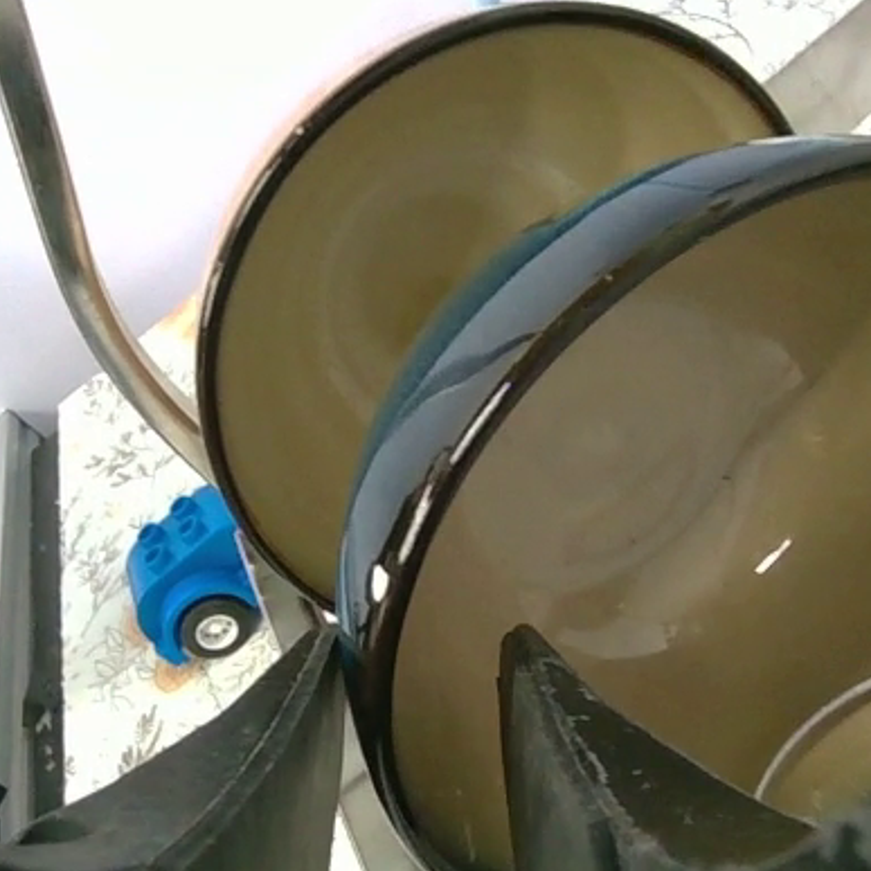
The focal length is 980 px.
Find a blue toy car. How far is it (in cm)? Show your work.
Position in the image: (187, 575)
Edges: (168, 513), (213, 659)
Apparent size = √((213 - 168)² + (659 - 513)²) = 153 px
Physical size ≈ 5.7 cm
Depth = focal length × physical size / apparent size = 980 × 5.7 / 153 = 36.5 cm
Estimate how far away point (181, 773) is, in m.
0.084
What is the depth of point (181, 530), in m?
0.350
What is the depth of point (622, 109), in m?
0.181
